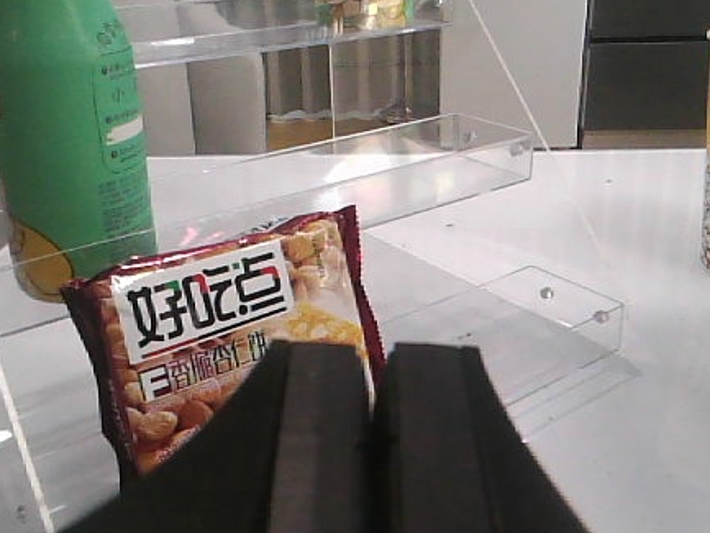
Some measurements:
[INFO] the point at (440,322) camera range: 0.555 m
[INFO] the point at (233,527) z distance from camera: 0.075 m
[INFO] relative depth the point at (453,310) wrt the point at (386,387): 0.466 m
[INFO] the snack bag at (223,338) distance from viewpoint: 0.357 m
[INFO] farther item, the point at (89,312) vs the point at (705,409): the point at (705,409)
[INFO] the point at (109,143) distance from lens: 0.351 m
